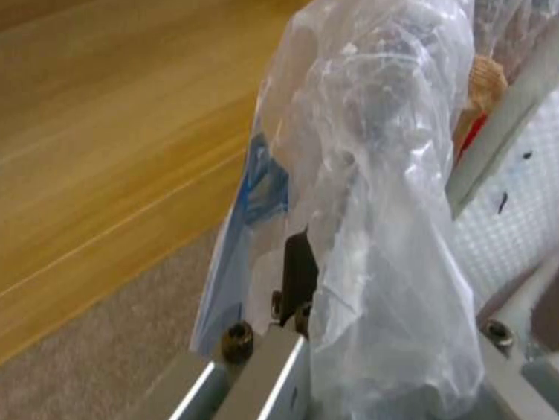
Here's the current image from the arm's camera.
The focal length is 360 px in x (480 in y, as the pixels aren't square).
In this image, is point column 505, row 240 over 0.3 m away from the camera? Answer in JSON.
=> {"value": false}
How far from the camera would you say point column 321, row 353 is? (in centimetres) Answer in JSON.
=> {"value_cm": 8.8}
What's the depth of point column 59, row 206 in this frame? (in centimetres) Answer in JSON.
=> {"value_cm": 40.4}
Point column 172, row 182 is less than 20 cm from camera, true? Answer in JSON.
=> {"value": false}
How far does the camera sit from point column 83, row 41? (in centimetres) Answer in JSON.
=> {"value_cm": 50.9}
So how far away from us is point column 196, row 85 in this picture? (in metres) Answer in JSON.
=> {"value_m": 0.489}
